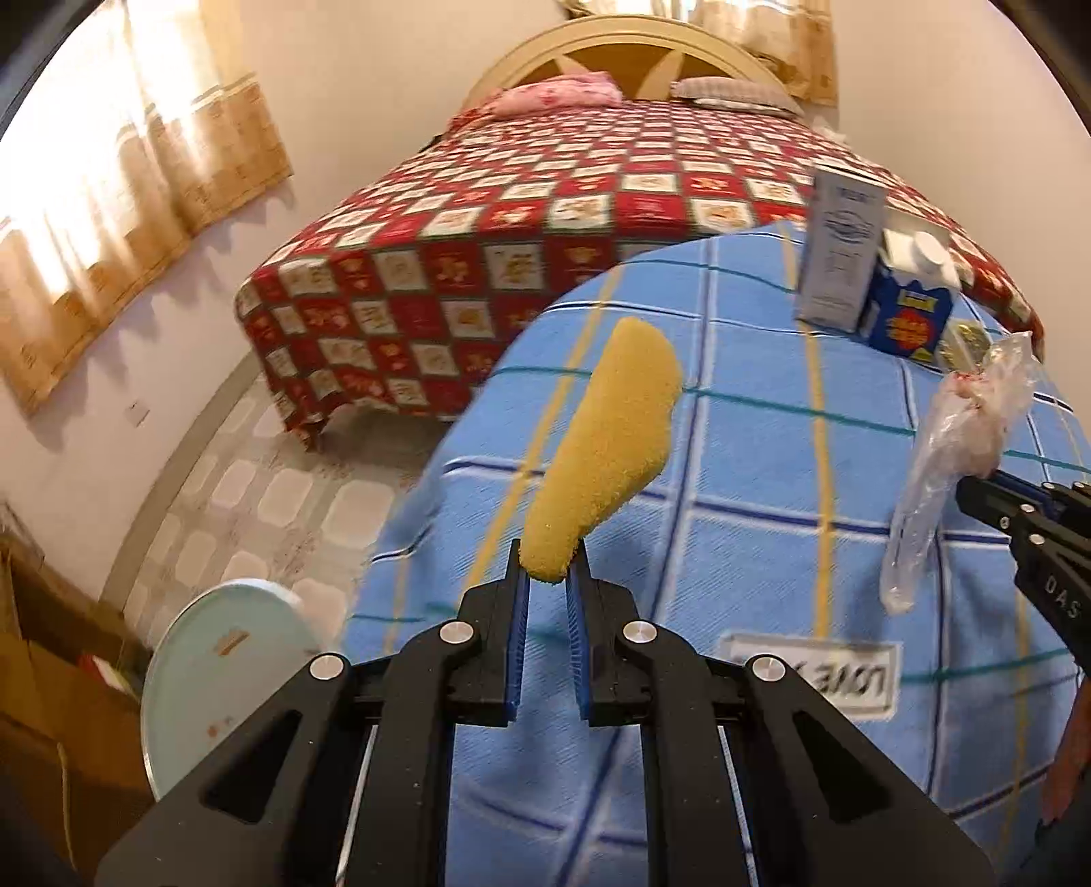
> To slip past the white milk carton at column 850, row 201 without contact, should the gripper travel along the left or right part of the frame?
Left.
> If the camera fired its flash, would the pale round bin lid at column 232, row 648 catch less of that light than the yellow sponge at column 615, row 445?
Yes.
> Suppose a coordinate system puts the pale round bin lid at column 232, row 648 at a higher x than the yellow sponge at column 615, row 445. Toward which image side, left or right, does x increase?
Left.
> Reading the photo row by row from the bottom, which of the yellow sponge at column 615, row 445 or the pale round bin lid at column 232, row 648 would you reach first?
The pale round bin lid.
